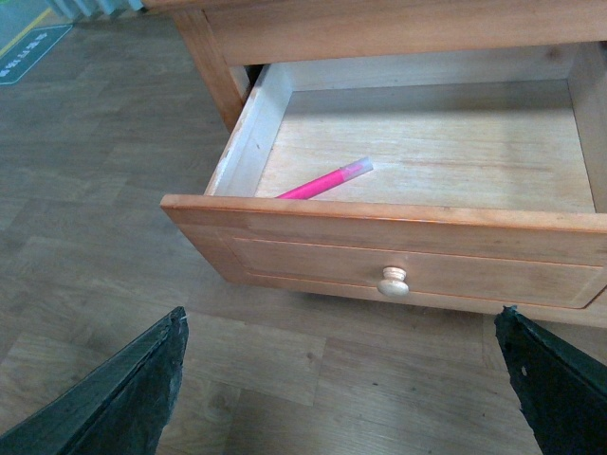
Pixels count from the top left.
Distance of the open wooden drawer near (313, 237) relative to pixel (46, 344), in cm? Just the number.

73.6

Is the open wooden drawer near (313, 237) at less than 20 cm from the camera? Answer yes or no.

no

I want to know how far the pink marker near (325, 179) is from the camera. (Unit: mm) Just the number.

407

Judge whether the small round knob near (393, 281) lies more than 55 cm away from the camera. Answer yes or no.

no

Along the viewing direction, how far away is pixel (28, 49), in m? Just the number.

1.622

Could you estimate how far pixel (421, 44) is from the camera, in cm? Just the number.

32.2

